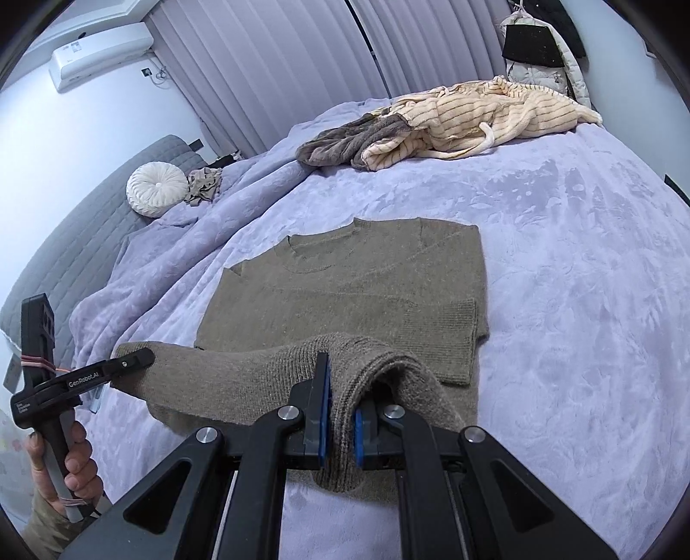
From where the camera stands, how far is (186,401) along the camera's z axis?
0.591ft

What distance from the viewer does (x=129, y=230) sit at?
1.015m

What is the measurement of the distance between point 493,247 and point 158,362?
402 millimetres

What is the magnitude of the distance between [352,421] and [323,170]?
2.348 ft

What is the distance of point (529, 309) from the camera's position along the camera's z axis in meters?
0.215

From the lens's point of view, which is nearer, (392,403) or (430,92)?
(392,403)

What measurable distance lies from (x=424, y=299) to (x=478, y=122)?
0.457 metres

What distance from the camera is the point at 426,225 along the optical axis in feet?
1.122

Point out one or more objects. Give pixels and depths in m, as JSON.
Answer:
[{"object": "sweater", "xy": [345, 284], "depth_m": 0.343}]

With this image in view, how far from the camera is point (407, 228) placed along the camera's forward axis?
35.3 cm

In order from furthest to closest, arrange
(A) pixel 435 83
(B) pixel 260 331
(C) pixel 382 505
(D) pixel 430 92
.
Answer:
(A) pixel 435 83, (D) pixel 430 92, (B) pixel 260 331, (C) pixel 382 505

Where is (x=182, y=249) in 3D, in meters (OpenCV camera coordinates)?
(-0.403, -0.117, 0.595)

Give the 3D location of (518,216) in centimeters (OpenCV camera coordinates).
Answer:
(24.4, -10.6, 28.8)

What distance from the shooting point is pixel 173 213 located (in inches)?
41.24

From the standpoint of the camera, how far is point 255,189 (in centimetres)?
65.6

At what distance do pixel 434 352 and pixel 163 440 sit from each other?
387 millimetres

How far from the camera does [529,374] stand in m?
0.176
